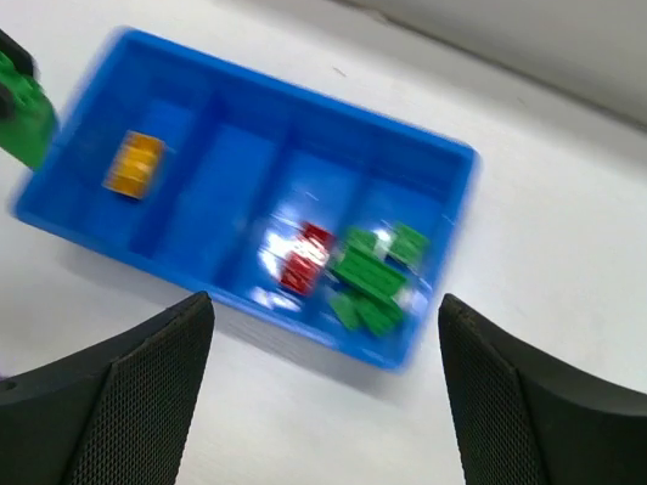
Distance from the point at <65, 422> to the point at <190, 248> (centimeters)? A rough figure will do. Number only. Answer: 40
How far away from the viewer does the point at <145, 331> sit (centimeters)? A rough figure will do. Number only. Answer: 11
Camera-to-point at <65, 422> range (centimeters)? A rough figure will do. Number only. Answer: 7
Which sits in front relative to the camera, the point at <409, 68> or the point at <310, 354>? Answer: point at <310, 354>
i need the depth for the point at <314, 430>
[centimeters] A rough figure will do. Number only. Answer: 42
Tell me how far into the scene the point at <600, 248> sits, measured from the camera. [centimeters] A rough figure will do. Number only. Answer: 45
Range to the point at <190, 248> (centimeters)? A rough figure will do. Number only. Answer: 47
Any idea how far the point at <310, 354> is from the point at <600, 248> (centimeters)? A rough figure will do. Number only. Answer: 30
